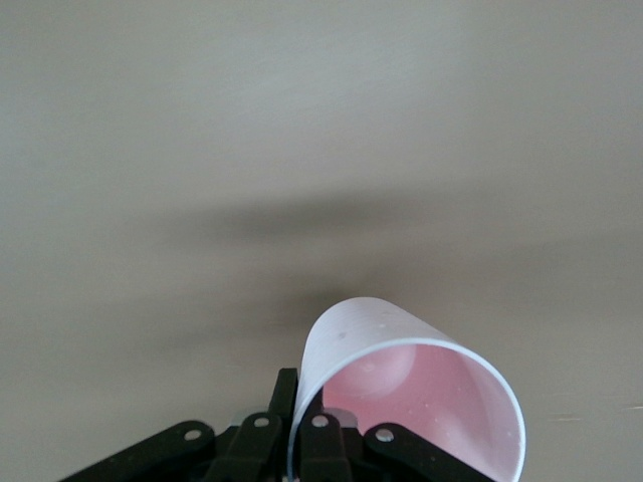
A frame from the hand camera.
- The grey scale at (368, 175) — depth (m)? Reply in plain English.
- No grey scale in view, so I can't say.
- Which of the two, the surface at (577, 90) or the surface at (126, 366), is further from the camera? Reply in plain English.
- the surface at (126, 366)
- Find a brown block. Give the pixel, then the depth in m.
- The camera can't see the brown block from here.
- Now find how far the surface at (557, 425) is from the surface at (561, 36). (in m) Reply in plain English.
- It comes to 0.329 m.
- Which of the surface at (59, 460) or the cup at (402, 381) is the shorter distance from the camera? Reply in plain English.
- It's the cup at (402, 381).
